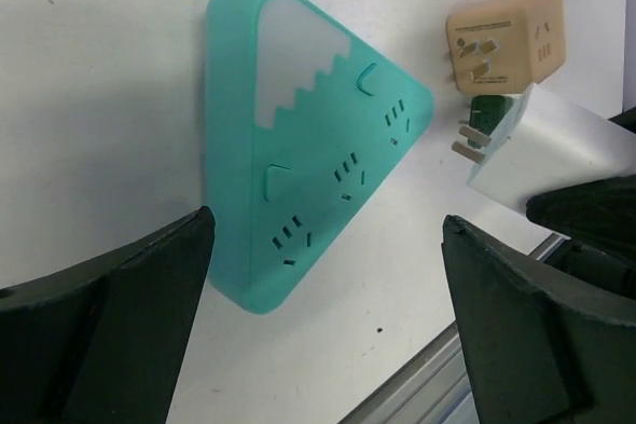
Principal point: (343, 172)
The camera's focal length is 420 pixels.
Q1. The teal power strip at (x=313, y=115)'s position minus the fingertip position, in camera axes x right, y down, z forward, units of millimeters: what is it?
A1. -7, -41, 25

